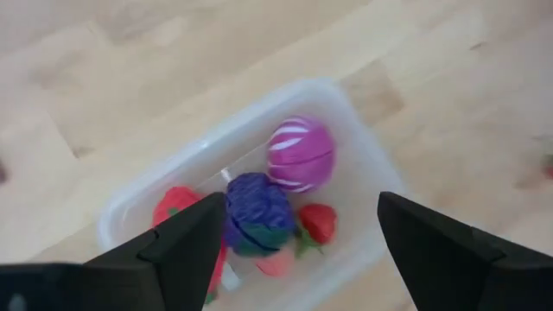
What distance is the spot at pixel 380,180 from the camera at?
23.2cm
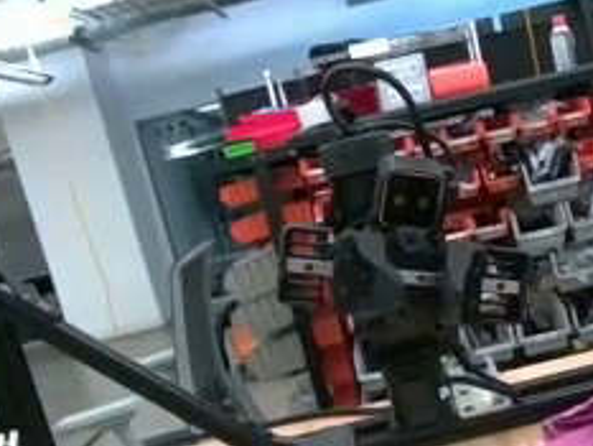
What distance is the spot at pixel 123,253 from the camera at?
547.5cm
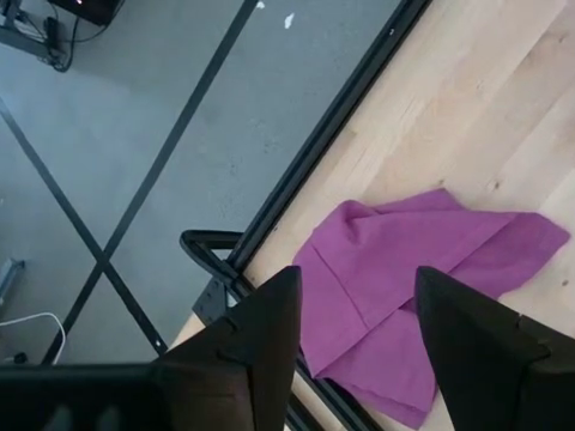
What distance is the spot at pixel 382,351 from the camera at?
35.4cm
